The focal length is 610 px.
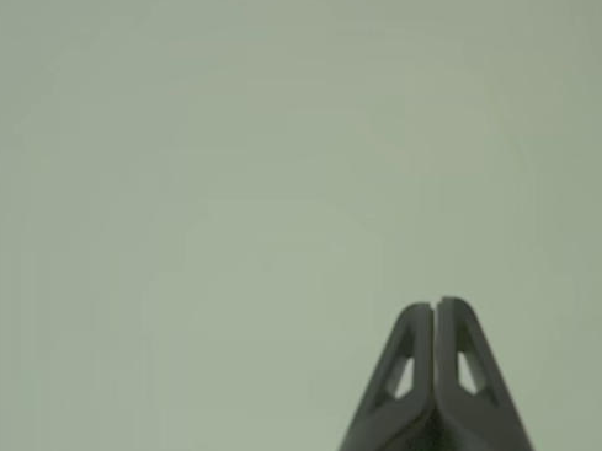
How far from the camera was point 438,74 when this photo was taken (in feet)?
1.069

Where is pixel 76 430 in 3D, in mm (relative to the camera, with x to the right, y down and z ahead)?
(-135, 126, 384)

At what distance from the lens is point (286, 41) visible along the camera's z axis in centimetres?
32.3

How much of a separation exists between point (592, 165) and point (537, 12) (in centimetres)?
9.1

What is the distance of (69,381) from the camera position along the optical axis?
37.5 centimetres

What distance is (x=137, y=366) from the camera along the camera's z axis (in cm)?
37.2

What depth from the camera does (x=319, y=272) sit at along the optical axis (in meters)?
0.355

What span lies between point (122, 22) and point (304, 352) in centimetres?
19.9

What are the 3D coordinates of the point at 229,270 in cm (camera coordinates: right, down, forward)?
(-3.9, 2.6, 35.6)

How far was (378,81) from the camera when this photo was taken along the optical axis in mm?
328

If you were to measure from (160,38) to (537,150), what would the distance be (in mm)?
206

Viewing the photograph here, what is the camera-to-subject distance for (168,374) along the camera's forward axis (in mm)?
373

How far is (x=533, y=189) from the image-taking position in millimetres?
342

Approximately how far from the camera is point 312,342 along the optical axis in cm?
36.7

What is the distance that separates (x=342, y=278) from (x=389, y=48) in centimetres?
12.8

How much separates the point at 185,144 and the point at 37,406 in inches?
7.20

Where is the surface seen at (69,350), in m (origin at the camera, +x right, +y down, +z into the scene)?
(-0.131, 0.073, 0.370)

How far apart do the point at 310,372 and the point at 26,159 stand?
192 mm
